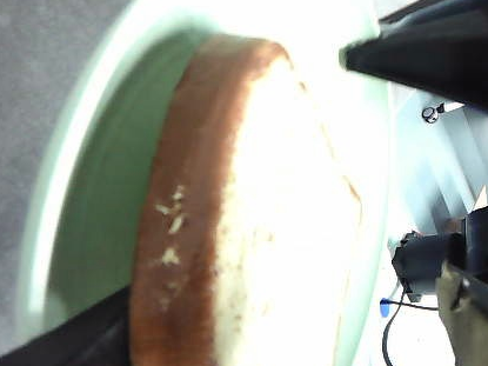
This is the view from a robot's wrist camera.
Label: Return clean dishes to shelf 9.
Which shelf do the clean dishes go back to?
Clean dishes go back to shelf 9.
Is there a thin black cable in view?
Yes, there is.
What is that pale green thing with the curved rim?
A plate
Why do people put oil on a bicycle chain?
Oil reduces friction and helps keep the chain from rusting.
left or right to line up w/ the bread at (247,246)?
left
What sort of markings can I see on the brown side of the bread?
Small pale flecks
